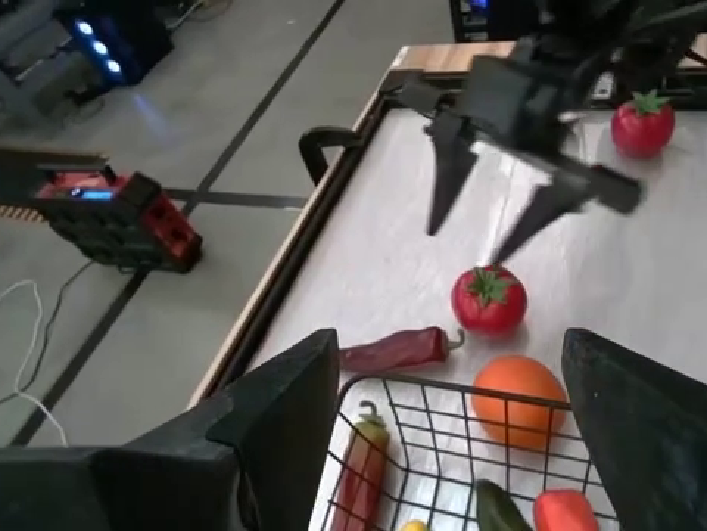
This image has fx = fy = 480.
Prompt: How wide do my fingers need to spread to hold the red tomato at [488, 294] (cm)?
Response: approximately 6.8 cm

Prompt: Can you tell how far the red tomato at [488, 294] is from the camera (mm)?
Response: approximately 431 mm

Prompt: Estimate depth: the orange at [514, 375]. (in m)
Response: approximately 0.368 m

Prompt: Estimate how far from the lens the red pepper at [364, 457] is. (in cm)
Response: approximately 38.9 cm

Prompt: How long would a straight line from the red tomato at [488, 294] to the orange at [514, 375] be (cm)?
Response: approximately 8.7 cm

